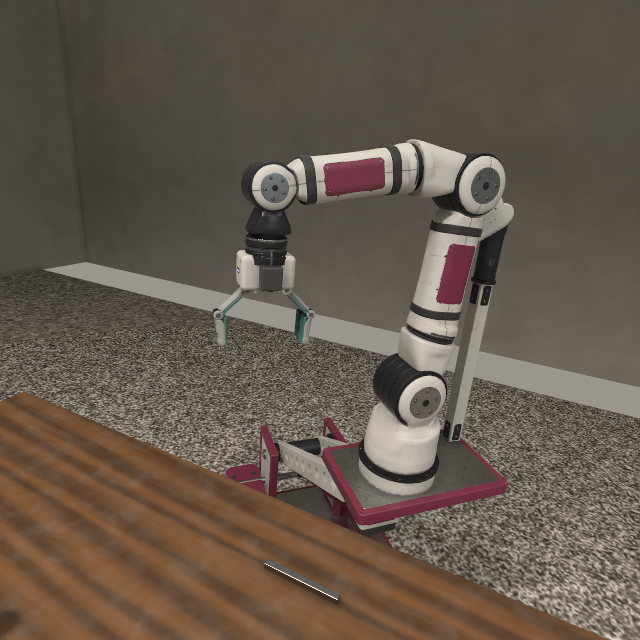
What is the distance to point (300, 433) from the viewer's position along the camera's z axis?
2517mm

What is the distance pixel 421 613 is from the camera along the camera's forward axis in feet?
2.123

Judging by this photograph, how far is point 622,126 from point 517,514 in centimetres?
279.2

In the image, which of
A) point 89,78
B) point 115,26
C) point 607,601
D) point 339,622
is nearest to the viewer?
point 339,622

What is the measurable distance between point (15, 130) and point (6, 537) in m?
5.544

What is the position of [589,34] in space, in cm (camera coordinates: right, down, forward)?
(187.7, -198.8, 301.4)

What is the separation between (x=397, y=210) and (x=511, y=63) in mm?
1364

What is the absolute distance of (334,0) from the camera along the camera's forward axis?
3.662m

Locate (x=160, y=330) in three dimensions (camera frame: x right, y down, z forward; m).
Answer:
(-1.409, 0.093, 3.825)

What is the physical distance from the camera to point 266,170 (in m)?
0.591

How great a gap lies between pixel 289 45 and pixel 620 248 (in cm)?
327.5

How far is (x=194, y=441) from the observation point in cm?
237.1

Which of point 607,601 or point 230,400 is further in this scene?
point 230,400

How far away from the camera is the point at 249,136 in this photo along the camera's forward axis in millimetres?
4345

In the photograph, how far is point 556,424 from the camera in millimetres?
2830

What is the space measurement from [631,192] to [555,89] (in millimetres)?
936

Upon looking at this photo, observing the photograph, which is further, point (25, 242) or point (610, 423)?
point (25, 242)

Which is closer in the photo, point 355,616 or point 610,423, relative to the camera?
point 355,616

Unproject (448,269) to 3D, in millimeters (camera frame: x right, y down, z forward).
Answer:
(224, -88, 753)

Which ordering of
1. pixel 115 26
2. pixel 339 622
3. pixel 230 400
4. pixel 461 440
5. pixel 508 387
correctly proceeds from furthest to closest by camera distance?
pixel 115 26 > pixel 508 387 > pixel 230 400 > pixel 461 440 > pixel 339 622

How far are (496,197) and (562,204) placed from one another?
3151mm

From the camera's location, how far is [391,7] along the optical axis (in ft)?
11.459

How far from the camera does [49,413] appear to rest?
1.057 metres
